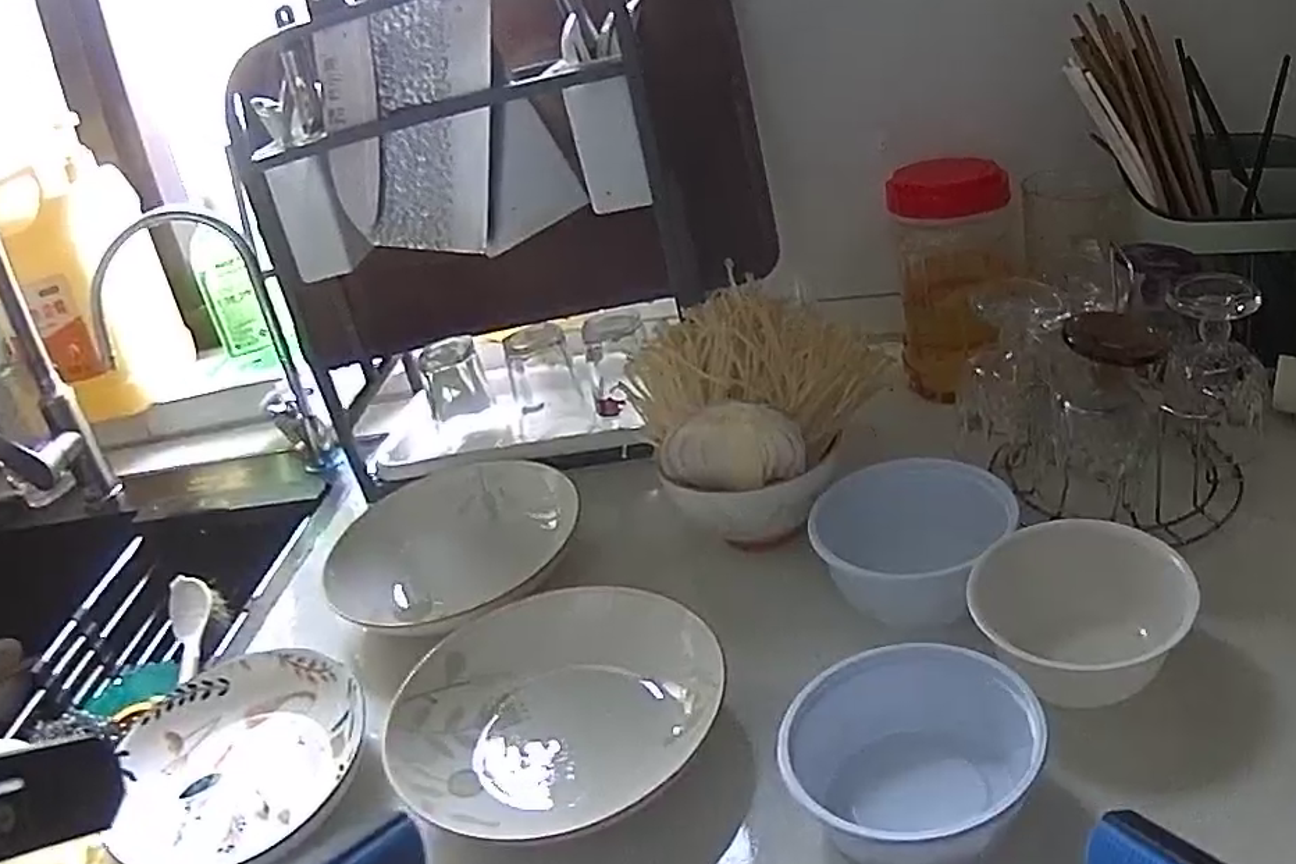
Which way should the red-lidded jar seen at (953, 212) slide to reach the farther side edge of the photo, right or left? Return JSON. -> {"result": "left"}
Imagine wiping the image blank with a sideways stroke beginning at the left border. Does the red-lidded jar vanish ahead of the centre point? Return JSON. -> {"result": "no"}
